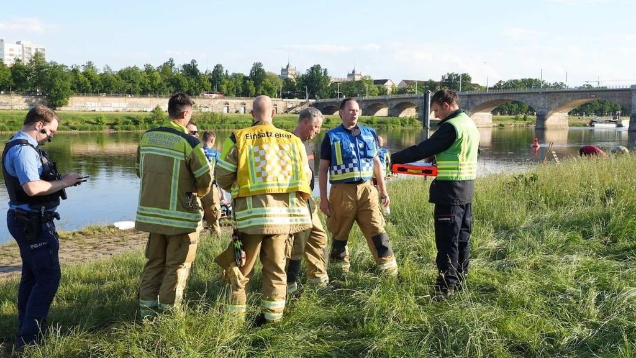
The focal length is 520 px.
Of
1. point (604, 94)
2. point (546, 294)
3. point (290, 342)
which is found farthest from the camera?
point (604, 94)

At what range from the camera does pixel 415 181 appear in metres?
13.5

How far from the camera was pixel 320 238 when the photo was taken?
15.7ft

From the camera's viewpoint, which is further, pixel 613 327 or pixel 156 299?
pixel 156 299

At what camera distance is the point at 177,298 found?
13.2ft

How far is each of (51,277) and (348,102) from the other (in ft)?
9.77

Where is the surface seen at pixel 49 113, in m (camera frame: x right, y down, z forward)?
(-2.06, -0.50, 4.03)

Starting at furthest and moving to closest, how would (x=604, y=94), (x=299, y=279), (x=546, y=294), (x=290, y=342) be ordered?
(x=604, y=94) → (x=299, y=279) → (x=546, y=294) → (x=290, y=342)

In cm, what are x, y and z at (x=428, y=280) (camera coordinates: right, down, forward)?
(97, 90, 463)

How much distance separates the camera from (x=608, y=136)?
49.5m

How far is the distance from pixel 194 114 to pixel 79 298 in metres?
57.7

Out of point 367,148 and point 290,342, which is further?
point 367,148

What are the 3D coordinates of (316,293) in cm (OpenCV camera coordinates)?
(-1, 97, 444)

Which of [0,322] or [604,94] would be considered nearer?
[0,322]

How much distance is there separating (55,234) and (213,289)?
138 cm

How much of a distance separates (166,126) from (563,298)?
3322 millimetres

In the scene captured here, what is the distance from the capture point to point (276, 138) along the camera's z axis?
384 cm

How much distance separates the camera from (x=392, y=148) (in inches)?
1399

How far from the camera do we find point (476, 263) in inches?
197

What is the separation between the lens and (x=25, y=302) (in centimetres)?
403

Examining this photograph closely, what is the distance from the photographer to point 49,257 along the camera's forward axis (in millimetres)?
3896

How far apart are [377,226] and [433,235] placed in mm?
1322

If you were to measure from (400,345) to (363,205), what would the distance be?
1.85 metres
